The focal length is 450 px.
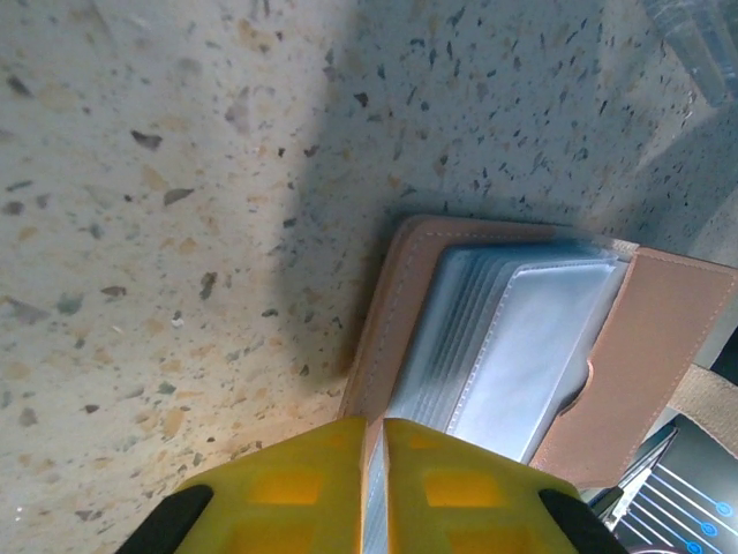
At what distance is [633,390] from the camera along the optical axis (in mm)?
167

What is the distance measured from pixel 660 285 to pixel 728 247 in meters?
0.195

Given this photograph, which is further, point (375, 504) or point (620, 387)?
point (620, 387)

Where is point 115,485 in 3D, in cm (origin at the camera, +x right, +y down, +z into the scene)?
(-4.0, 3.3, 7.0)

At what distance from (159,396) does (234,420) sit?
0.054ft

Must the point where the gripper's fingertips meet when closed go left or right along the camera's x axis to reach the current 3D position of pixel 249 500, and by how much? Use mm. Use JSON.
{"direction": "left", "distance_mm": 18}

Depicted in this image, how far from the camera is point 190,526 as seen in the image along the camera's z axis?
5.4cm

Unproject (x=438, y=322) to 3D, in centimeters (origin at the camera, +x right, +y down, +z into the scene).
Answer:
(1.4, 0.9, 9.1)

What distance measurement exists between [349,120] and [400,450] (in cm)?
5.3

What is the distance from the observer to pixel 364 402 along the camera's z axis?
0.302ft

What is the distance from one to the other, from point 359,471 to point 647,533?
0.792m

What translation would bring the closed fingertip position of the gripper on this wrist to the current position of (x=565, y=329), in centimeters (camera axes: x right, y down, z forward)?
(5.2, -2.0, 2.8)

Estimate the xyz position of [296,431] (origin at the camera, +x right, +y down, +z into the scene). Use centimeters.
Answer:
(-1.5, 3.2, 9.3)

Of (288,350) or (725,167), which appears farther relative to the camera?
(725,167)

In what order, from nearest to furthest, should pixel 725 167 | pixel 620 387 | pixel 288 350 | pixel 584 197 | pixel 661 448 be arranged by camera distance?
pixel 288 350
pixel 584 197
pixel 620 387
pixel 725 167
pixel 661 448

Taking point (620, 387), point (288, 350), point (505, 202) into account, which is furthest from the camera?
point (620, 387)

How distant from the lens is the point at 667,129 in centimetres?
14.3

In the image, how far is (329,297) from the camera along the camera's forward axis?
3.21 inches

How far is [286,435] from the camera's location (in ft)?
0.300

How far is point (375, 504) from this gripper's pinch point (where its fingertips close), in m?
0.027

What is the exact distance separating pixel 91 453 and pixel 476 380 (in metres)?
0.073

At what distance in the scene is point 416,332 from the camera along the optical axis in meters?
0.091

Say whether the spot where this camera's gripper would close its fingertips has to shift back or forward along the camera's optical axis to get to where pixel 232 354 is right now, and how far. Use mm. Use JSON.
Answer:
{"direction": "back", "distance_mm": 20}

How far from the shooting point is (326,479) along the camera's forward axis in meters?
0.066

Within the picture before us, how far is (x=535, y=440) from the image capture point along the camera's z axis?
0.156 meters

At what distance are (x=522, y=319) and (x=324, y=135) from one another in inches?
2.42

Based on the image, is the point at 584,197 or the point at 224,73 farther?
the point at 584,197
